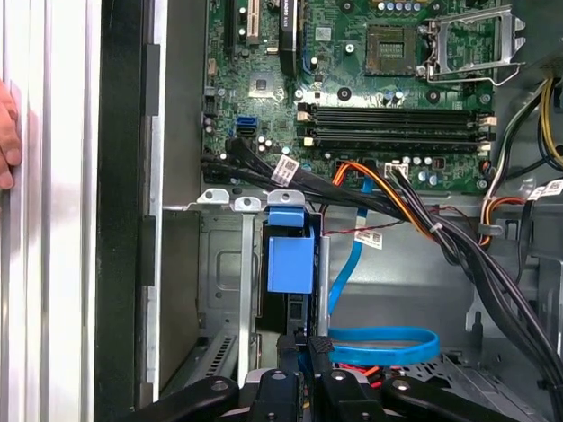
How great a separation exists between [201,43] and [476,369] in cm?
36.3

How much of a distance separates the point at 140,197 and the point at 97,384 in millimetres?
85

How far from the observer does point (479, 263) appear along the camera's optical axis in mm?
226

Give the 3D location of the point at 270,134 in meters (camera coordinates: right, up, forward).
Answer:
(-0.010, 0.066, 0.308)

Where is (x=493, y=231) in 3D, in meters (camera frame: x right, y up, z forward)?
(0.163, -0.016, 0.274)

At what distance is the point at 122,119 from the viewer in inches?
6.04

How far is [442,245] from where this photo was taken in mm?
247

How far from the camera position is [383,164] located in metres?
0.295

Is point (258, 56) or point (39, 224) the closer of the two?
point (258, 56)

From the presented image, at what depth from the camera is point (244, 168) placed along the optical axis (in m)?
0.260

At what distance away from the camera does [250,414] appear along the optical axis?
0.091 m

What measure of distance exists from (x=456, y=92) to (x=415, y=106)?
36mm

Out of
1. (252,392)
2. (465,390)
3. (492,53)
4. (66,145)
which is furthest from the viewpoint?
(66,145)

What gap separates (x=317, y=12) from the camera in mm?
308

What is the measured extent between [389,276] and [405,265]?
0.056 feet

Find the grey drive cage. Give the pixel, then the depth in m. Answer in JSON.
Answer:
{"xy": [229, 265], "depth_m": 0.323}

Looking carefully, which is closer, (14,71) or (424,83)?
(424,83)

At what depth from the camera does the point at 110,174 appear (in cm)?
15.4

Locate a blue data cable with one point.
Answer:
(389, 356)

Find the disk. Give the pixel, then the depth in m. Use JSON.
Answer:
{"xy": [289, 263], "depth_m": 0.168}
